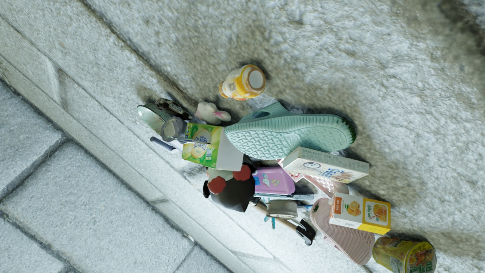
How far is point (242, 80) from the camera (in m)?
0.65
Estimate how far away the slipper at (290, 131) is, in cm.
70.0
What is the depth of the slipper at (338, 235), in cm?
85.7
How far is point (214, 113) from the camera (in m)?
0.86
